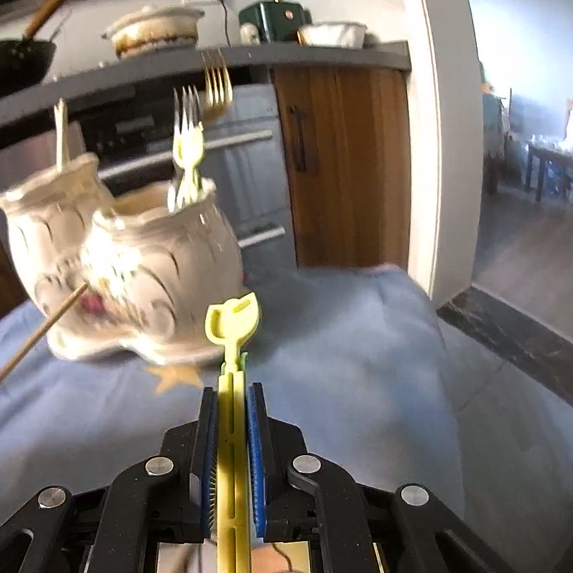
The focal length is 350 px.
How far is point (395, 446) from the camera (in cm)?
16.6
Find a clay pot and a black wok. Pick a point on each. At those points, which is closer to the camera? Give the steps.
Clay pot: at (156, 268), depth ≈ 19.4 cm
Black wok: at (1, 68), depth ≈ 48.1 cm
Depths: 19.4 < 48.1
Closer to the camera: clay pot
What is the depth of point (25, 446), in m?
0.204
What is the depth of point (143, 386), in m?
0.243
